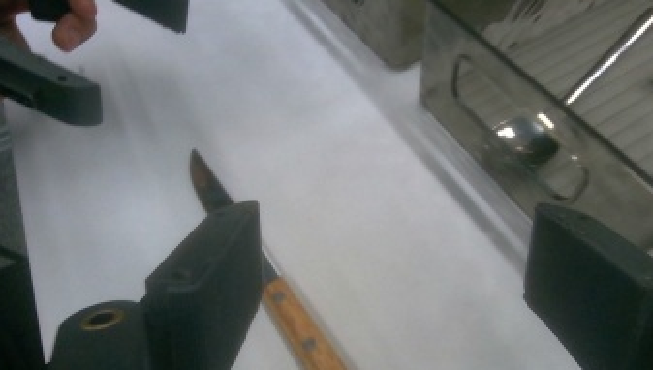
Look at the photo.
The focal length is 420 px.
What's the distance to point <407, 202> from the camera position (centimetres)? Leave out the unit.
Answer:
22.9
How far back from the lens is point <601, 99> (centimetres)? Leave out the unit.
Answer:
24.8
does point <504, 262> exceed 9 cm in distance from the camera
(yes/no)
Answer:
Yes.
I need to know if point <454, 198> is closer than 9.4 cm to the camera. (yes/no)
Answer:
No.
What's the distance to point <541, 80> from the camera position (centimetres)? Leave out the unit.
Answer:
26.2
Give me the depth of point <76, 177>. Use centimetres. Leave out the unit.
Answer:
26.5
